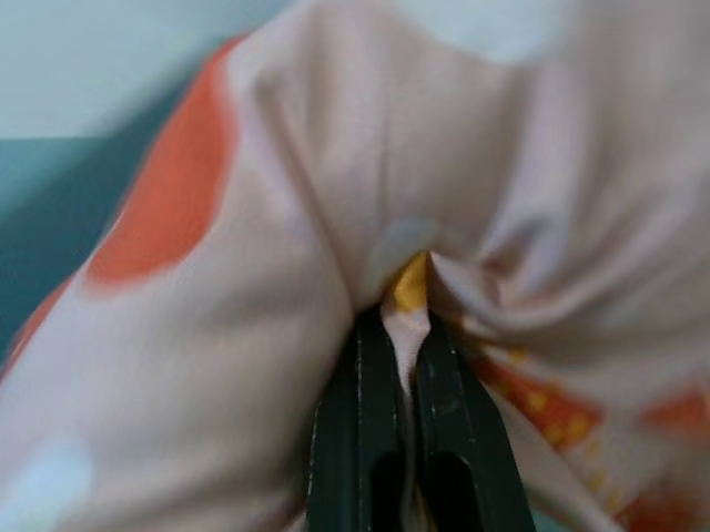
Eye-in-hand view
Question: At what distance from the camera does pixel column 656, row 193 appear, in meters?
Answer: 0.074

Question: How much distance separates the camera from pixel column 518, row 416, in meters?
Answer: 0.088

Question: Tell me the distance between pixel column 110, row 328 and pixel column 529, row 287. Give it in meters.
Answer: 0.070

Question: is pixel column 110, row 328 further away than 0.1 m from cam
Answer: no

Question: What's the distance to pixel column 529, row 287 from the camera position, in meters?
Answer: 0.080

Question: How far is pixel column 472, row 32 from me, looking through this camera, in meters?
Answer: 0.074

